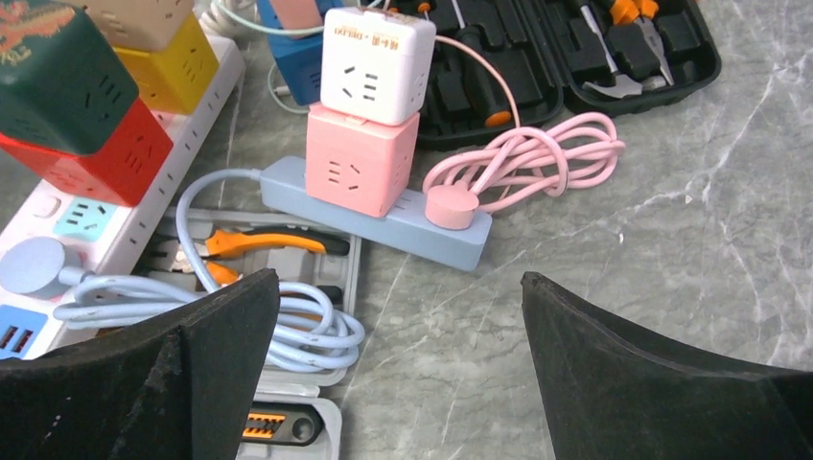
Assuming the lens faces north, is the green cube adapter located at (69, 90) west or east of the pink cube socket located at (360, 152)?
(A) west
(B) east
(A)

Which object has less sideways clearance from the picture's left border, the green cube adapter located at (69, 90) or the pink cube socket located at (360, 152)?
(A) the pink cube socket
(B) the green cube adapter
(B)

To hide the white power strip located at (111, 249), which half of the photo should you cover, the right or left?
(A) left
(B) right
(A)

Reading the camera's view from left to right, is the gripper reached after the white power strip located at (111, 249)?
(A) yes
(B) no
(A)

